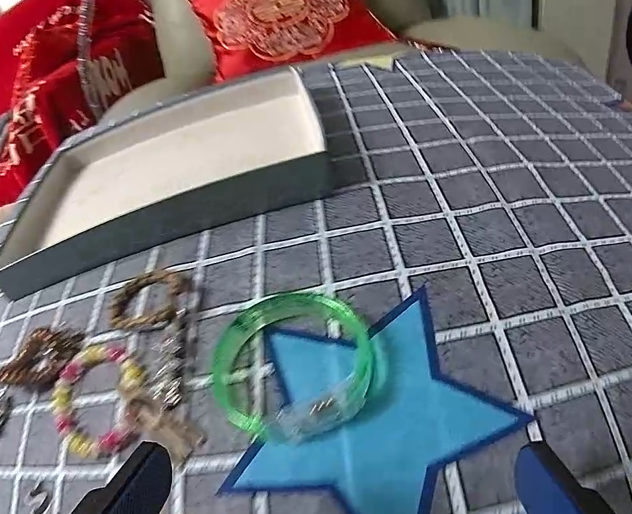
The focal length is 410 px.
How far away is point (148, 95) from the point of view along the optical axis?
771 mm

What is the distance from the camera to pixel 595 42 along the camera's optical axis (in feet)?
2.78

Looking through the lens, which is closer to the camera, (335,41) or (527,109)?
(527,109)

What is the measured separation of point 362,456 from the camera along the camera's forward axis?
149 millimetres

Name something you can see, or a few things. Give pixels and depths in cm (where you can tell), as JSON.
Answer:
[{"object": "green bangle", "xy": [300, 369]}, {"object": "empty grey tray", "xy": [180, 210], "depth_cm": 26.0}]

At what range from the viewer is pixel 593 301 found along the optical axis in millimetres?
179

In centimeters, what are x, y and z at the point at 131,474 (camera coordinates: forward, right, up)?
(8.0, -4.5, -4.9)

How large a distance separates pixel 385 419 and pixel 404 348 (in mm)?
37

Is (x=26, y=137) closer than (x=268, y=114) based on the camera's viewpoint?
No

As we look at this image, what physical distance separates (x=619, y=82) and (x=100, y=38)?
74.13 inches

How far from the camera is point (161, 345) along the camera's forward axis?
21.0cm

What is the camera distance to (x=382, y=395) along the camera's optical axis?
0.547ft

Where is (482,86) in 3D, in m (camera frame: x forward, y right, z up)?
(0.385, 0.171, 0.190)

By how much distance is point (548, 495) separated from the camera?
0.07 m

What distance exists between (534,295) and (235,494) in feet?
0.57

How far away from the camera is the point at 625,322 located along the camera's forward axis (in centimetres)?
16.6

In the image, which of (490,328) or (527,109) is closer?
(490,328)

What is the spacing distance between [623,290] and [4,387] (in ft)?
1.31
